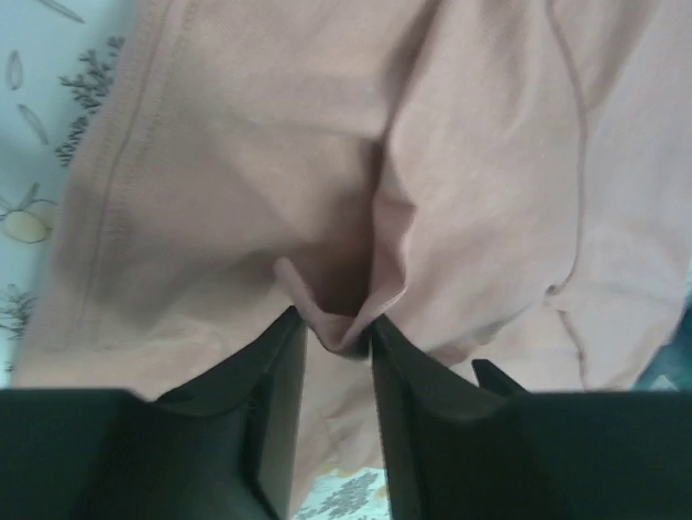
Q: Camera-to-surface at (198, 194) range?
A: 12.7 centimeters.
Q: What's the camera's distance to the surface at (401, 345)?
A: 10.6 centimeters.
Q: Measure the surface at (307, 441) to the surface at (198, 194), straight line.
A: 18.9 centimeters.
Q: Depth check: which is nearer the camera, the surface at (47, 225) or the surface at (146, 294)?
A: The surface at (47, 225).
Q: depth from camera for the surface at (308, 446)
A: 26.6 centimeters.
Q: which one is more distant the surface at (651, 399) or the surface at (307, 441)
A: The surface at (307, 441).
